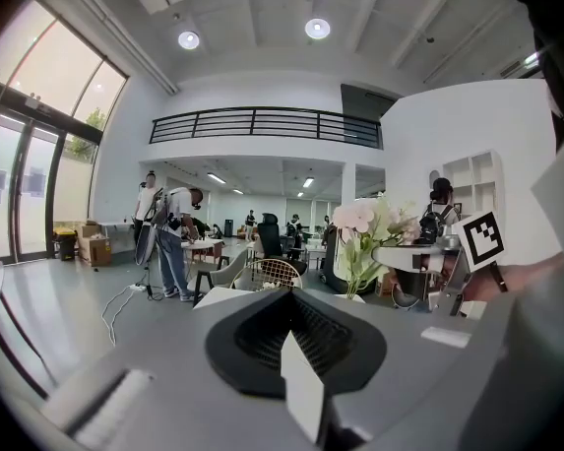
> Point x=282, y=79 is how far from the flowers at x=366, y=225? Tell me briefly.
approx 4.8m
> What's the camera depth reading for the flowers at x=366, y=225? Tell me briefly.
Its depth is about 0.2m.
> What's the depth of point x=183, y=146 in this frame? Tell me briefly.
3.0m.
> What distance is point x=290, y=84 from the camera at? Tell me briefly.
It's about 3.0m away.
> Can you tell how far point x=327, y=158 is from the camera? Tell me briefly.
Roughly 2.9m from the viewpoint.
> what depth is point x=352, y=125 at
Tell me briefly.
Its depth is about 3.0m.
